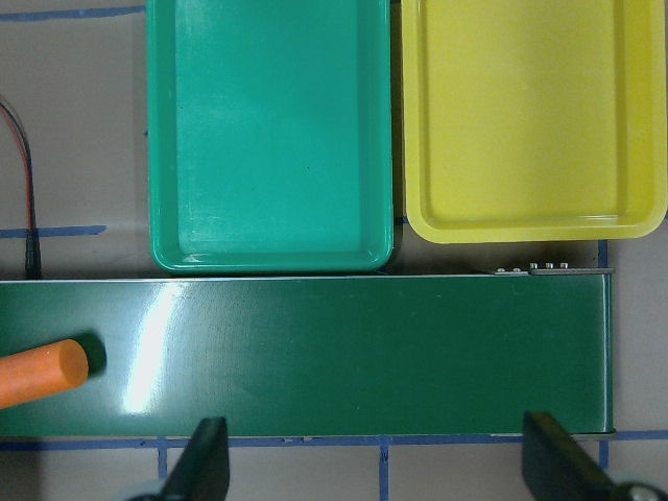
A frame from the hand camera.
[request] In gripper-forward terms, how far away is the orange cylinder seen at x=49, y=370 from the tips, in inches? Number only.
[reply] 10.6
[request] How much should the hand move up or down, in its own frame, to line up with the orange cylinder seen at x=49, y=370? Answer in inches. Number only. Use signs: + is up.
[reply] -3.2
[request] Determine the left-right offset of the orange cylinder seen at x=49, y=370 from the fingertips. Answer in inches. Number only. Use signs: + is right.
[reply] -10.7
